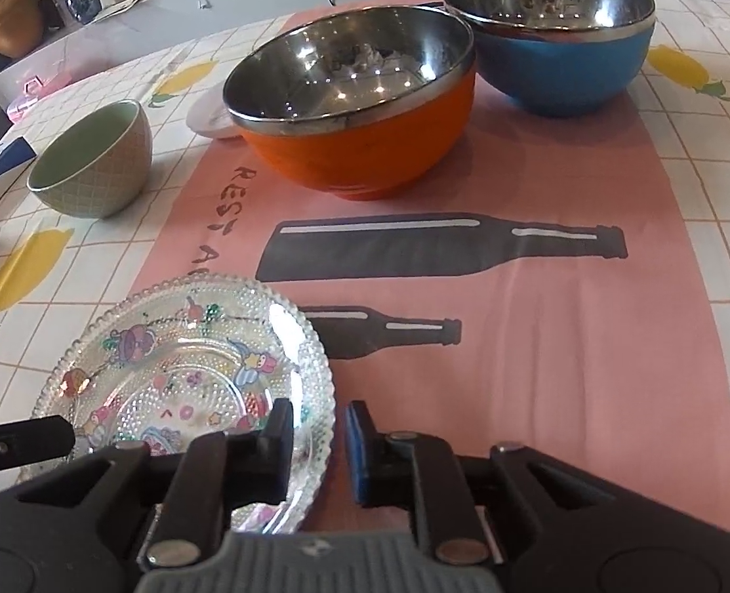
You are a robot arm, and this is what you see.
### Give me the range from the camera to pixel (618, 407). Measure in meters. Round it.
Maybe 0.16 meters.

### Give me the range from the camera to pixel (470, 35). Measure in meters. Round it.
Maybe 0.20 meters.

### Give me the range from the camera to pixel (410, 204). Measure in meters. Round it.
Maybe 0.24 meters.

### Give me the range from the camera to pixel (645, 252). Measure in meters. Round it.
Maybe 0.19 meters.

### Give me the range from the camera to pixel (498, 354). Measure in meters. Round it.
Maybe 0.18 meters.

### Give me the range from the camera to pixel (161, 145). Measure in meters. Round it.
Maybe 0.35 meters.

